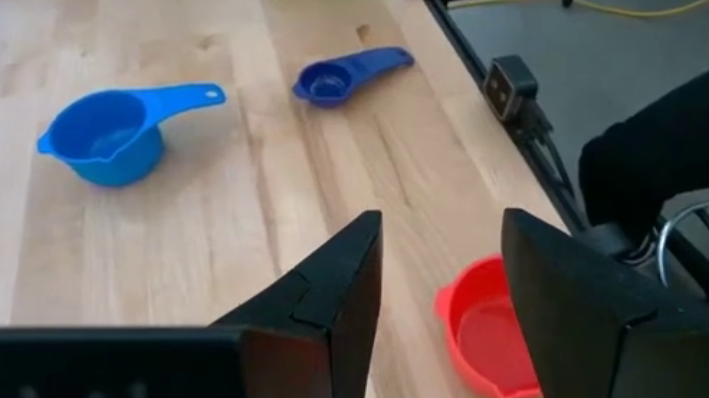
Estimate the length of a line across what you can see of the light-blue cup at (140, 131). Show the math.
Physical size ≈ 7.4 cm
Endpoints: (102, 91), (162, 153)
Size in the image = √((162 − 102)² + (153 − 91)²) = 86 px
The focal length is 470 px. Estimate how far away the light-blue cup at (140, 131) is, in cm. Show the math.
Distance = focal length × physical size / size in the image = 470 × 7.4 / 86 = 40.4 cm
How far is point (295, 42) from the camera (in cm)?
51.5
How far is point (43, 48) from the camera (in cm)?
50.8
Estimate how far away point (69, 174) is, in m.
0.41
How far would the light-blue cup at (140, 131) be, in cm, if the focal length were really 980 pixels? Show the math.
Distance = focal length × physical size / size in the image = 980 × 7.4 / 86 = 84.3 cm
